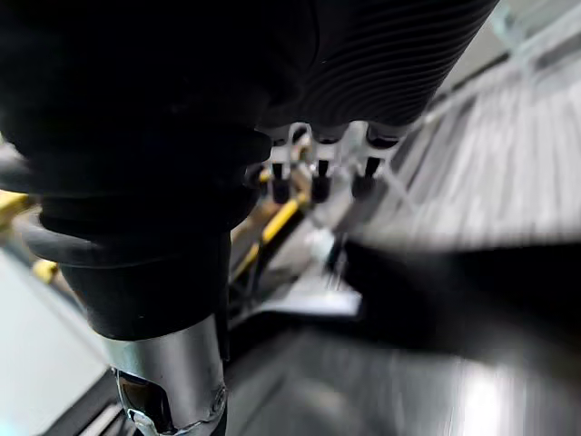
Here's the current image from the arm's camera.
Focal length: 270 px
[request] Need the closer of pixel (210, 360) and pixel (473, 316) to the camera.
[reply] pixel (210, 360)
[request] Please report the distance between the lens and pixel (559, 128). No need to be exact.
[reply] 96 centimetres
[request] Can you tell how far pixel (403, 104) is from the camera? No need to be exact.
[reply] 7 centimetres
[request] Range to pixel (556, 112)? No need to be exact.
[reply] 105 centimetres
